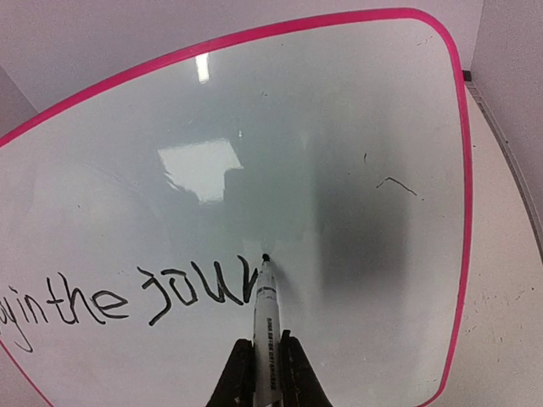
Input: Is the marker at (265, 309) at less than 20 centimetres from the camera? Yes or no?
Output: Yes.
Input: Is the spot at (323, 226) at less than 6 centimetres from the camera? Yes or no?
Output: No.
Input: Is the spot at (156, 221) at less than 20 centimetres from the camera? Yes or no?
Output: Yes.
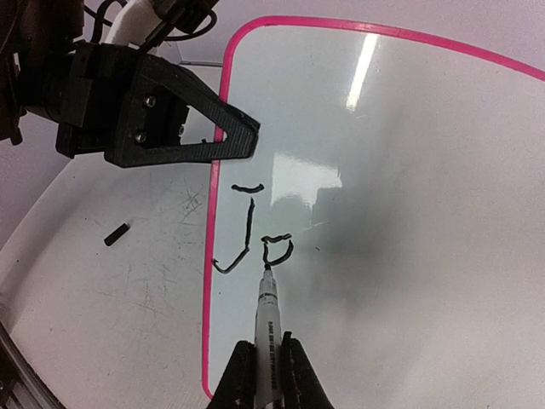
Input: Is the marker at (267, 311) at less than 6 centimetres from the camera? Yes or no?
Output: No.
Input: Is the spot at (17, 196) at less than 80 centimetres from the camera? Yes or no?
Output: Yes.
Input: Is the spot at (98, 307) at less than 20 centimetres from the camera? Yes or no?
Output: No.
